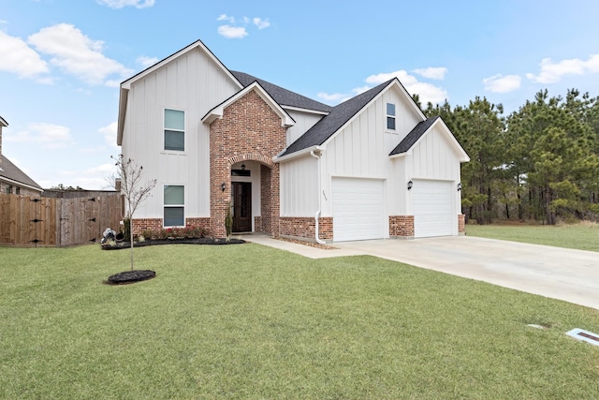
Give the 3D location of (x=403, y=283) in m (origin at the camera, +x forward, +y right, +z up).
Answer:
(5.67, 1.81, -1.45)

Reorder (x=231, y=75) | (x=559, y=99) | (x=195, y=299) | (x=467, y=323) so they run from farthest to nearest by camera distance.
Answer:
(x=559, y=99) → (x=231, y=75) → (x=195, y=299) → (x=467, y=323)

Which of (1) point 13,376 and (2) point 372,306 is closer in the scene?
(1) point 13,376

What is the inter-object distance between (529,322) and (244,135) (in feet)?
36.4

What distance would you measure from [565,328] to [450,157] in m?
11.3

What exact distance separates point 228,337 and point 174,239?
30.5 ft

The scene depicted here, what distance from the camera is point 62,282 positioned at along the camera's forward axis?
244 inches

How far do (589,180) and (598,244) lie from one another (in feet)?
53.6

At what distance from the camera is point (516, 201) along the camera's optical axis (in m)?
24.4

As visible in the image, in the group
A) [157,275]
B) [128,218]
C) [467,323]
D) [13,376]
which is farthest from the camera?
[128,218]

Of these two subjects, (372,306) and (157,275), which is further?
(157,275)

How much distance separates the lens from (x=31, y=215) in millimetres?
11328

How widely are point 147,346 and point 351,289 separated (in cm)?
308

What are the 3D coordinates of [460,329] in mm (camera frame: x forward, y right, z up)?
(3764, 1864, -1491)

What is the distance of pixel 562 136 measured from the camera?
22.1 metres

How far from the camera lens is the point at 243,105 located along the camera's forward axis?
13.0 m

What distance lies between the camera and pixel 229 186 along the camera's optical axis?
1281cm

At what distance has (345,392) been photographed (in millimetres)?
2588

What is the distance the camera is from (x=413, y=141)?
12.9 meters

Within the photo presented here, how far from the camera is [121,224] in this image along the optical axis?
12.1 meters

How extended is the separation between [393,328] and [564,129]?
88.5 feet

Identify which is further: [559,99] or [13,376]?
[559,99]

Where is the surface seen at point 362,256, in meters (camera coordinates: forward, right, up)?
(8.28, 1.61, -1.43)
